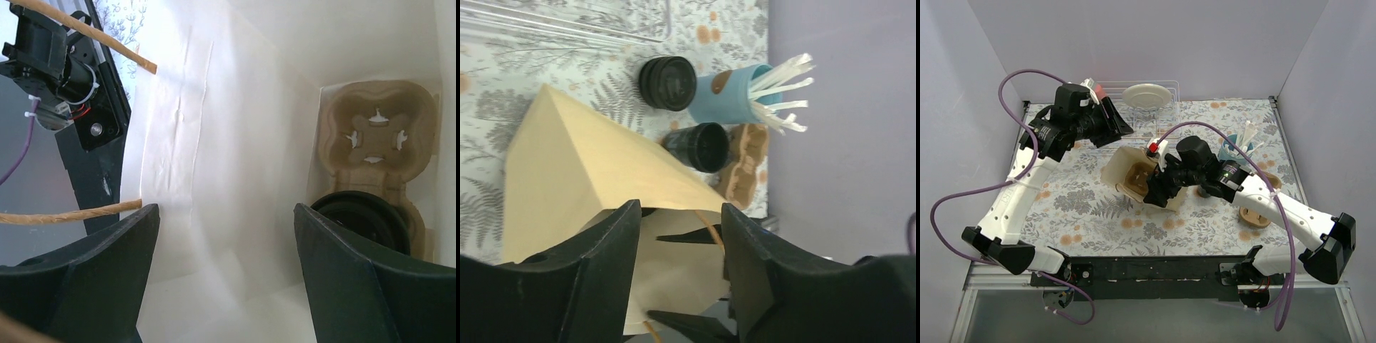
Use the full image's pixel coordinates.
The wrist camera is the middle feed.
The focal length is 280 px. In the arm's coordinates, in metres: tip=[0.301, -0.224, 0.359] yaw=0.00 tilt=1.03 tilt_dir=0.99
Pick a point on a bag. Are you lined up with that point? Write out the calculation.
Bag: pixel (581, 171)
Where the gripper would land if it went straight down: (523, 171)
Offset right in the picture ≈ -0.014 m (measured in the arm's xy plane; from this camera angle, the point appears right of the landing spot)
Offset up in the picture ≈ 0.015 m
Picture right, in the arm's axes = (cos(yaw), sin(yaw)) = (cos(0.00), sin(0.00)) = (1.000, 0.000)
Picture up, in the arm's axes = (-sin(yaw), cos(yaw)) = (0.000, 1.000)
Move = offset right × picture right + offset up × picture up = -0.014 × (1.000, 0.000) + 0.015 × (0.000, 1.000) = (-0.014, 0.015) m
New position = tip + move = (0.301, -0.224) + (-0.014, 0.015) = (0.287, -0.209) m
Distance to move = √((-0.014)² + 0.015²) = 0.021 m
Lined up (within 0.02 m)? 0.021 ≥ 0.02, so no
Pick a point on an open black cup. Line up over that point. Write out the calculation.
Open black cup: pixel (704, 146)
Where the gripper would land if it went straight down: (523, 171)
Offset right in the picture ≈ 0.284 m
Offset up in the picture ≈ 0.038 m
Picture right, in the arm's axes = (cos(yaw), sin(yaw)) = (cos(0.00), sin(0.00)) = (1.000, 0.000)
Picture up, in the arm's axes = (-sin(yaw), cos(yaw)) = (0.000, 1.000)
Move = offset right × picture right + offset up × picture up = 0.284 × (1.000, 0.000) + 0.038 × (0.000, 1.000) = (0.284, 0.038) m
New position = tip + move = (0.301, -0.224) + (0.284, 0.038) = (0.585, -0.186) m
Distance to move = √(0.284² + 0.038²) = 0.287 m
Lined up to begin with (within 0.02 m)? 0.287 ≥ 0.02, so no
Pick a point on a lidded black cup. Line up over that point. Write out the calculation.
Lidded black cup: pixel (667, 82)
Where the gripper would land if it went straight down: (523, 171)
Offset right in the picture ≈ 0.210 m
Offset up in the picture ≈ 0.146 m
Picture right, in the arm's axes = (cos(yaw), sin(yaw)) = (cos(0.00), sin(0.00)) = (1.000, 0.000)
Picture up, in the arm's axes = (-sin(yaw), cos(yaw)) = (0.000, 1.000)
Move = offset right × picture right + offset up × picture up = 0.210 × (1.000, 0.000) + 0.146 × (0.000, 1.000) = (0.210, 0.146) m
New position = tip + move = (0.301, -0.224) + (0.210, 0.146) = (0.511, -0.078) m
Distance to move = √(0.210² + 0.146²) = 0.256 m
Lined up to begin with (within 0.02 m)? 0.256 ≥ 0.02, so no
